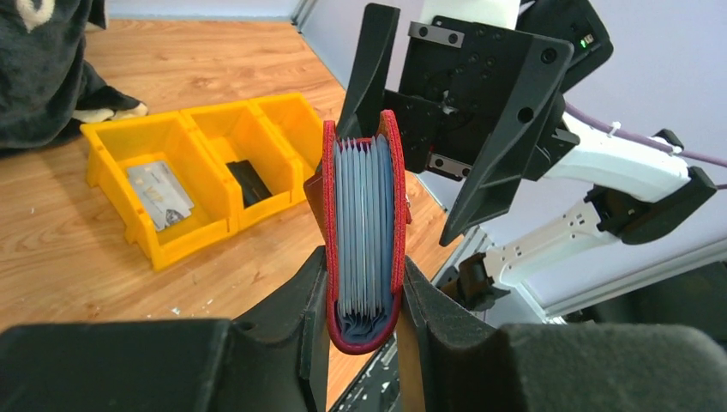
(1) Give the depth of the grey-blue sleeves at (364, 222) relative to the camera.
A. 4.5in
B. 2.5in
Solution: A.
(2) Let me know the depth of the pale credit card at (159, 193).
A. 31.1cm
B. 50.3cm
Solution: B.
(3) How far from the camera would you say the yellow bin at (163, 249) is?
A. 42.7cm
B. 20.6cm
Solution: A.
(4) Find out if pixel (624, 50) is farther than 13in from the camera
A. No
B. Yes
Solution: B.
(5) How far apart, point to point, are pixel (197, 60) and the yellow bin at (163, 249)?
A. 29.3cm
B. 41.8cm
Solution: B.
